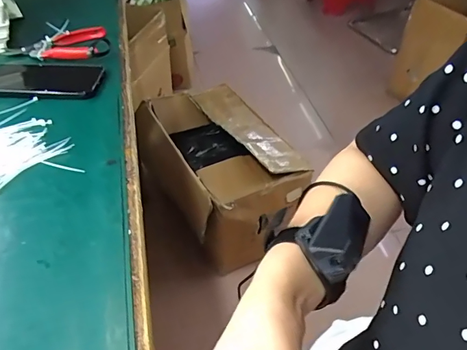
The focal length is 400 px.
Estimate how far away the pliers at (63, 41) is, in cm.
61.3
